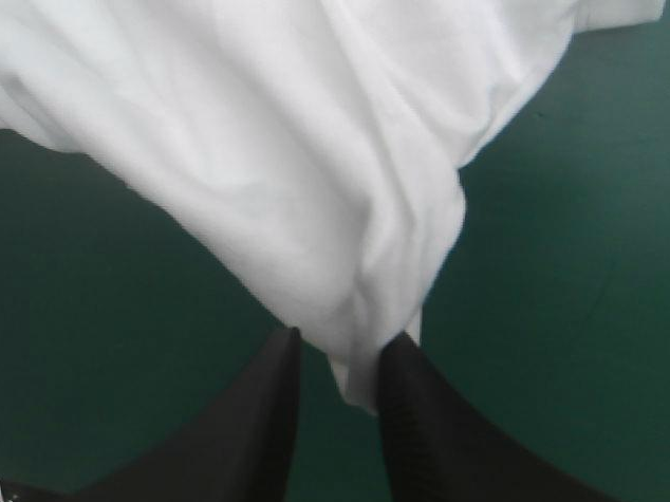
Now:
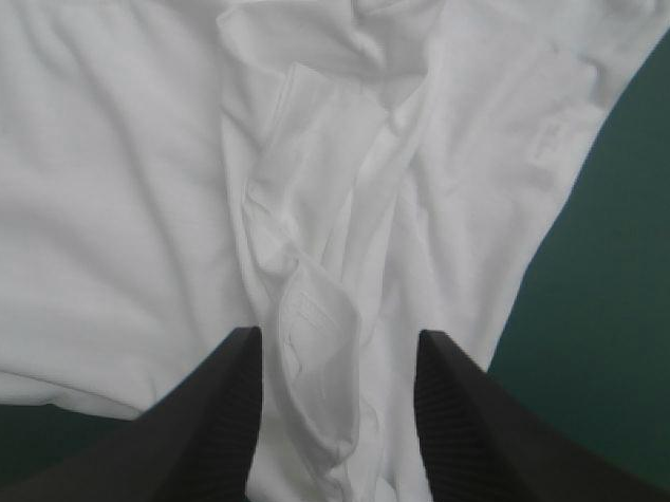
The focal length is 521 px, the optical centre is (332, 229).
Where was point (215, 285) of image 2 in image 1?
out of view
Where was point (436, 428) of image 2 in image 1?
on the gripper
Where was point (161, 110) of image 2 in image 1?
out of view
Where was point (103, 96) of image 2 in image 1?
out of view
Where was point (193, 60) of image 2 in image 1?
out of view
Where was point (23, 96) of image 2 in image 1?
out of view
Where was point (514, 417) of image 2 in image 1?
on the gripper
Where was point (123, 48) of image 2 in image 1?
out of view
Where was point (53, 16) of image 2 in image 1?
out of view
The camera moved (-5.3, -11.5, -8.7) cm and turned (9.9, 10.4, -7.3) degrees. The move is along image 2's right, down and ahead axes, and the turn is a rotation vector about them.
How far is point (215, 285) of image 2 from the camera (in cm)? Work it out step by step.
In image 1: out of view, so can't triangulate
Depth by eye ≈ 24.4 cm
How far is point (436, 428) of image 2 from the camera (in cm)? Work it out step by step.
In image 1: it moves with the camera, so can't triangulate
Depth by eye ≈ 10.1 cm
